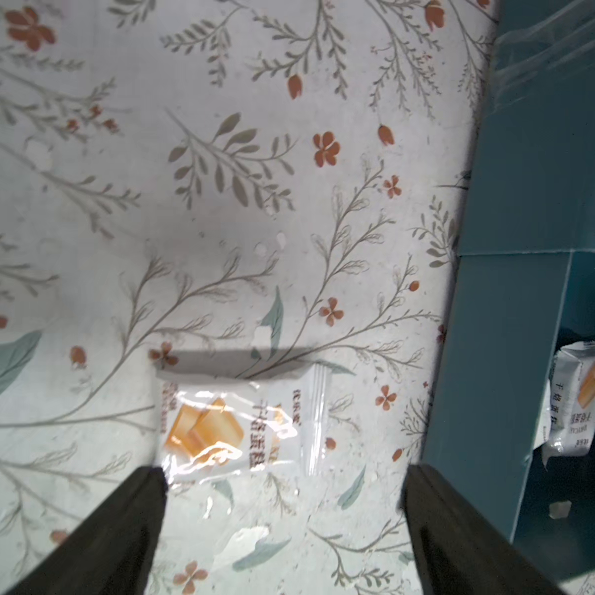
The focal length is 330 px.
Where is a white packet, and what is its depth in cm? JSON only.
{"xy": [238, 426], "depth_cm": 14.4}
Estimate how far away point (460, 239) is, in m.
0.200
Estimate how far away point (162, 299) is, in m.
0.145
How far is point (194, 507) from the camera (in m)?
0.155
